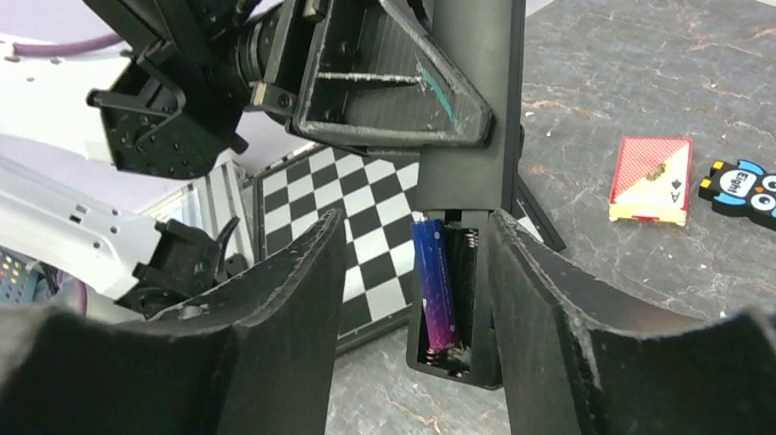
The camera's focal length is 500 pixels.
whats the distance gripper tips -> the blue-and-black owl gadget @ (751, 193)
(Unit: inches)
15.7 inches
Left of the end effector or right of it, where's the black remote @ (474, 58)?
right
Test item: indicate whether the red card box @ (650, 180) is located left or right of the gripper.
right
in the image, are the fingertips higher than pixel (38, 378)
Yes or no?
yes
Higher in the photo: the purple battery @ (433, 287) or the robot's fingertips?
the robot's fingertips
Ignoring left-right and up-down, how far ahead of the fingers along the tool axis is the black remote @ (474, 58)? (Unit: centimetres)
5.9 centimetres
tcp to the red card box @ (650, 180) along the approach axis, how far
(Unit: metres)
0.199 metres
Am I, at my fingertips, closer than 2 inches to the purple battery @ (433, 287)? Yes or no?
yes
